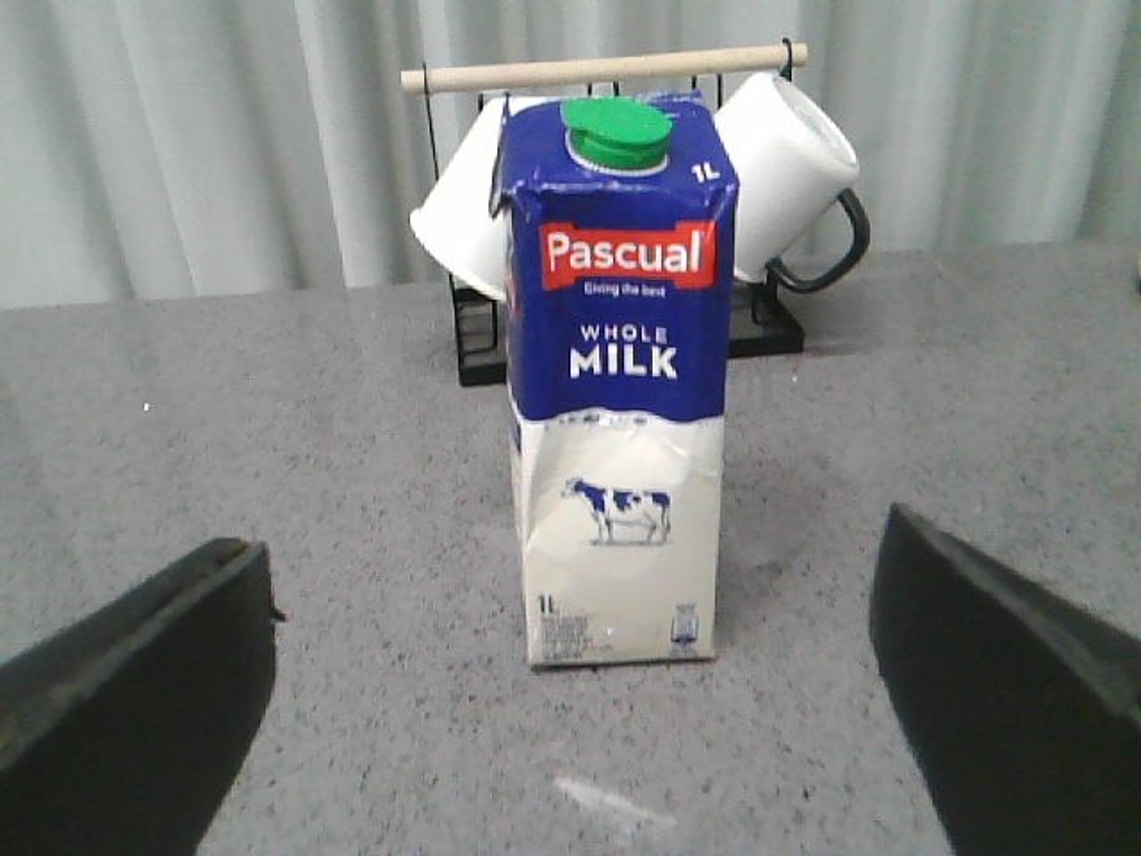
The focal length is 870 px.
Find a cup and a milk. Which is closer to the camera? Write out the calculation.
Cup: at (453, 223), depth ≈ 47.9 cm
Milk: at (619, 254), depth ≈ 26.8 cm
Depths: 26.8 < 47.9
Closer to the camera: milk
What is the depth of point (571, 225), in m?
0.265
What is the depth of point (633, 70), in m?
0.527
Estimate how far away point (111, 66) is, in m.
0.615
